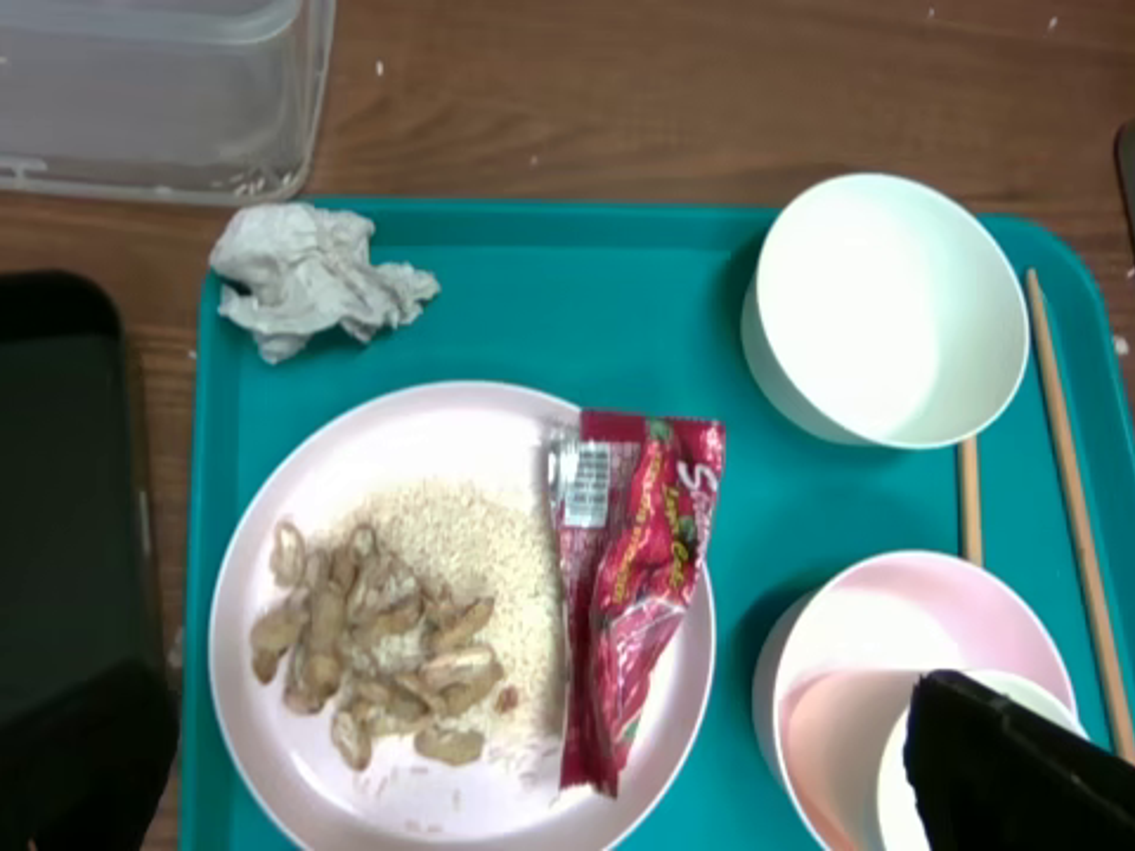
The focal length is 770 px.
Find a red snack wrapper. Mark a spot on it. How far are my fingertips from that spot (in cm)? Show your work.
Where the fingertips would meet: at (536, 699), depth ≈ 9.5 cm
Red snack wrapper: at (632, 592), depth ≈ 27.8 cm
Ahead = object depth − fingertip depth = 27.8 − 9.5 = 18.3 cm
Right of the fingertips ≈ 3.3 cm
Down from the fingertips ≈ 2.6 cm
Distance = √(ahead² + right² + down²) = √(18.3² + 3.3² + 2.6²) = 18.8 cm
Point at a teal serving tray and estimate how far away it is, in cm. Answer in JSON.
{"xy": [542, 308], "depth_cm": 33.6}
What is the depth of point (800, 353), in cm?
34.6
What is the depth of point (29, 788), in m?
0.069
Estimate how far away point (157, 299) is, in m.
0.315
